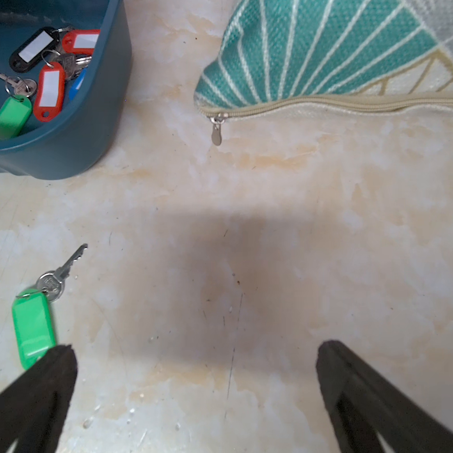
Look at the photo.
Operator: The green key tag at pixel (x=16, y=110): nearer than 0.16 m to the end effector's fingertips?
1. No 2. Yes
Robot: 1. No
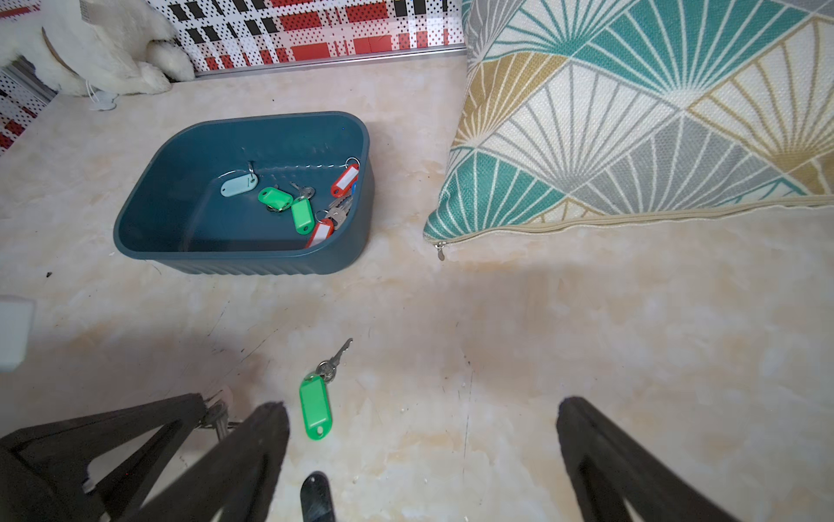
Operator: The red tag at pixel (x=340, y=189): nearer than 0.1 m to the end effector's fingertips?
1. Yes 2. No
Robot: 2. No
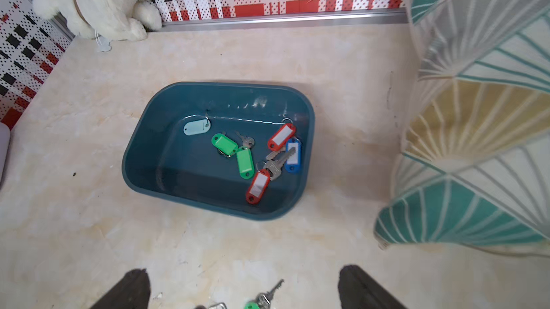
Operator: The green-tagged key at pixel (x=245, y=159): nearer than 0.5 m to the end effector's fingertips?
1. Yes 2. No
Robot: 1. Yes
